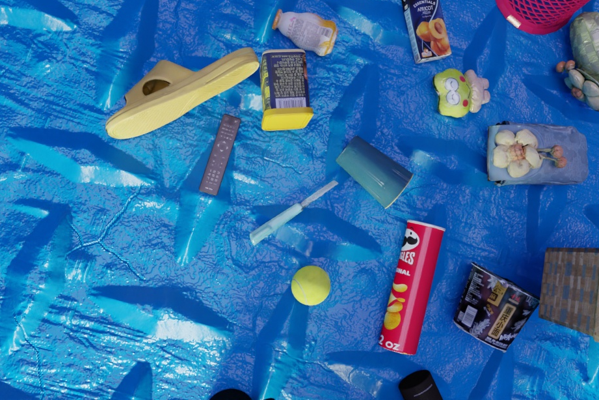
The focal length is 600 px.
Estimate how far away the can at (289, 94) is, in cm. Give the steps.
Edges: (285, 49), (287, 130)
True span across the line of sight ~ 13.2 cm
Span in the image = sqrt((287 - 285)**2 + (130 - 49)**2) = 81 px
Depth = focal length * true span / span in the image = 600 * 13.2 / 81 = 97.8 cm
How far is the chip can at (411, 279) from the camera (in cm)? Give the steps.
Edges: (426, 222), (396, 352)
True span across the line of sight ~ 23.0 cm
Span in the image = sqrt((426 - 396)**2 + (352 - 222)**2) = 133 px
Depth = focal length * true span / span in the image = 600 * 23.0 / 133 = 103.8 cm
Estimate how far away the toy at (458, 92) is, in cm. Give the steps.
Edges: (433, 83), (489, 83)
True span across the line of sight ~ 10.2 cm
Span in the image = 489 - 433 = 56 px
Depth = focal length * true span / span in the image = 600 * 10.2 / 56 = 109.3 cm
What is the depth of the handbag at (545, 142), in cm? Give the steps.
Edges: (487, 154), (587, 153)
True span across the line of sight ~ 18.2 cm
Span in the image = sqrt((587 - 487)**2 + (154 - 153)**2) = 100 px
Depth = focal length * true span / span in the image = 600 * 18.2 / 100 = 109.2 cm
